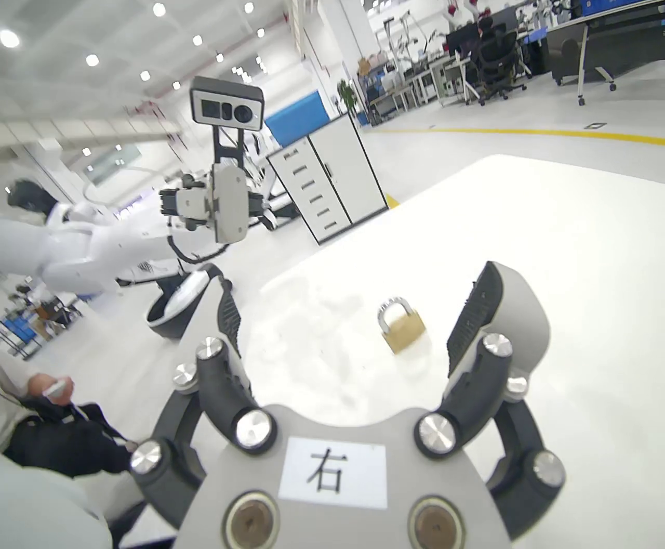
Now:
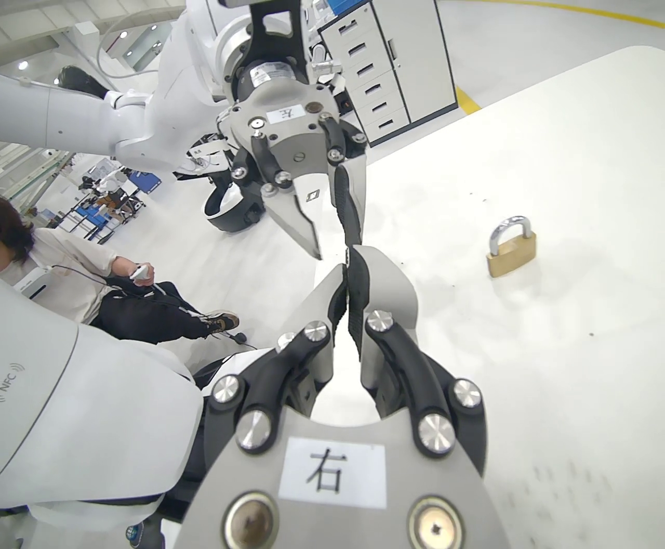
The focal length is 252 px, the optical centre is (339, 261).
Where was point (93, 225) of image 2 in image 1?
[19, 340]
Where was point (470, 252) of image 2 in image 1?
[377, 333]
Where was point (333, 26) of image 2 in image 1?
[279, 154]
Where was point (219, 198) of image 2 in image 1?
[164, 302]
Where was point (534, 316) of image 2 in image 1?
[429, 385]
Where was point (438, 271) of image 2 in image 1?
[352, 354]
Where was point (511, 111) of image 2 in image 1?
[402, 215]
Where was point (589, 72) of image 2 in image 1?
[454, 181]
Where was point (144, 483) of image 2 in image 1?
out of view
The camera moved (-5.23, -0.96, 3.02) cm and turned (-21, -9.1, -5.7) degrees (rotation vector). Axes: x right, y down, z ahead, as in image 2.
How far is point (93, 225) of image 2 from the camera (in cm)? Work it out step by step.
In image 1: (19, 340)
Lens distortion: too large to triangulate
Depth ≈ 378.6 cm
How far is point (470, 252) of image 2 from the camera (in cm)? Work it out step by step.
In image 1: (377, 333)
Lens distortion: small
With the camera's turn undone = (377, 333) rotated by (21, 9.1, 5.7) degrees = (415, 245)
Shift in x = 415 − 470 = -55 px
Pixels from centre = 415 − 339 = 76 px
Depth = (focal length × move right − pixels from centre × move ahead) / shift = (252 × (-5.23) − 76 × 3.02) / (-55) = (-1317.96 − 229.52) / (-55) = -1547.48 / (-55) = 28.1 cm
